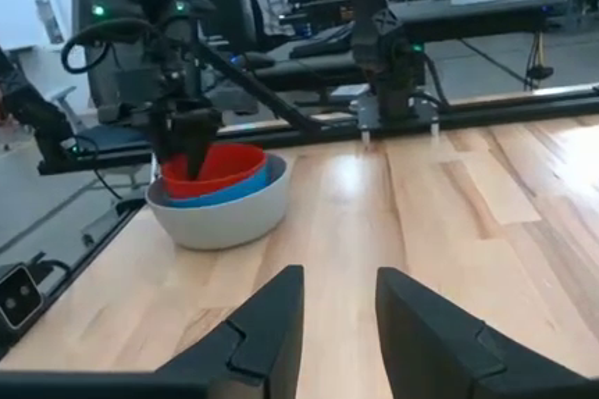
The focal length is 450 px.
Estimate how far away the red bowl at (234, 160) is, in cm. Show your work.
Physical span ~ 11.5 cm
Edges: (165, 183), (265, 153)
Apparent span = sqrt((265 - 165)**2 + (183 - 153)**2) = 104 px
Depth = focal length * physical span / apparent span = 450 * 11.5 / 104 = 49.8 cm
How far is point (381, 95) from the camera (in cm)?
71.7
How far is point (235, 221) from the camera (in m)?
0.455
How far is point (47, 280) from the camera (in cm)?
47.4
